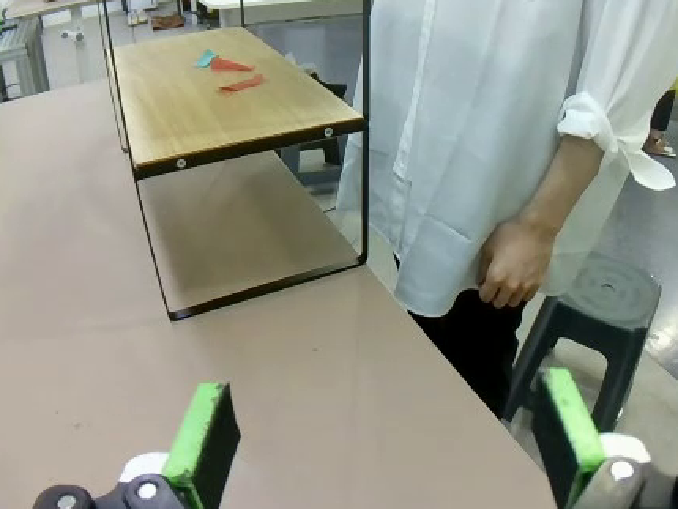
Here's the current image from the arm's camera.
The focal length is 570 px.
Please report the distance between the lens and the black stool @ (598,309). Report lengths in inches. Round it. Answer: ~47 inches
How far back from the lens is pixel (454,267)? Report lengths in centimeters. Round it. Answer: ~71 centimeters
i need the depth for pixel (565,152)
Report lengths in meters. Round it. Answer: ~0.59 meters
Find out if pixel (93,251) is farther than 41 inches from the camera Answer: nope
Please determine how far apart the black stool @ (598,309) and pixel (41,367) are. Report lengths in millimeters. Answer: ~1119 millimeters
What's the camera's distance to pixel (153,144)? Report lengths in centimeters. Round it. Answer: ~46 centimeters
